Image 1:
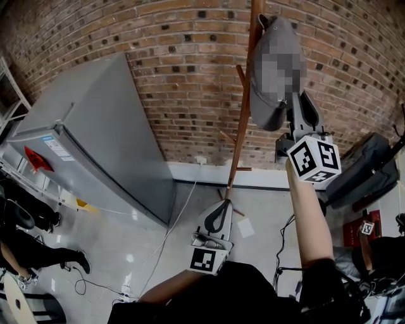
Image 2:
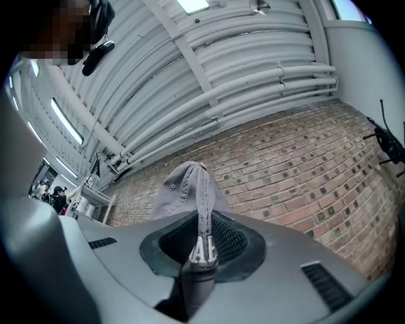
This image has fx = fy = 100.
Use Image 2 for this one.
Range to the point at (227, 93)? 96.0 centimeters.
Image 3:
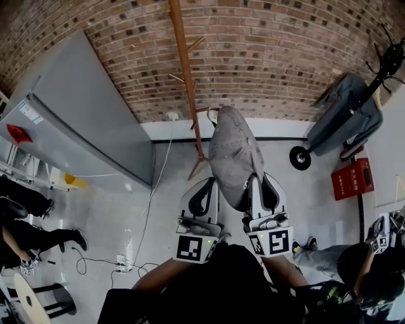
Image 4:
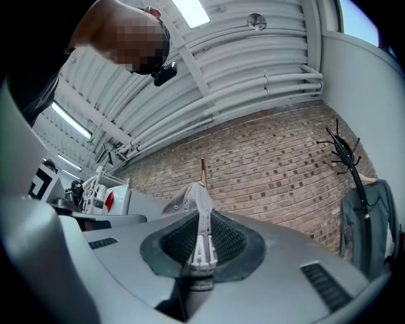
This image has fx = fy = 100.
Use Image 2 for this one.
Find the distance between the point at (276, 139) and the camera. 66.0 centimeters.
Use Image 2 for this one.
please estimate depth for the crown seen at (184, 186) 13.5 centimeters.
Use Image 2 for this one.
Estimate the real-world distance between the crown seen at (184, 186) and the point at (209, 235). 7.3 centimeters.
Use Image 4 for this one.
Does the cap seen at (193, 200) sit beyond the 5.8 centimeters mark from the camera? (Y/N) Y.
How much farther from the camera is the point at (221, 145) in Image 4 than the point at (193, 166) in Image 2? 103.2 centimeters.
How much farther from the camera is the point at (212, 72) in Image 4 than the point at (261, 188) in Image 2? 54.4 centimeters.
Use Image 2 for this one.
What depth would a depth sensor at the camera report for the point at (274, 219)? 36.2 centimeters.
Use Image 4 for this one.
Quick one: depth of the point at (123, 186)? 60.5 centimeters.
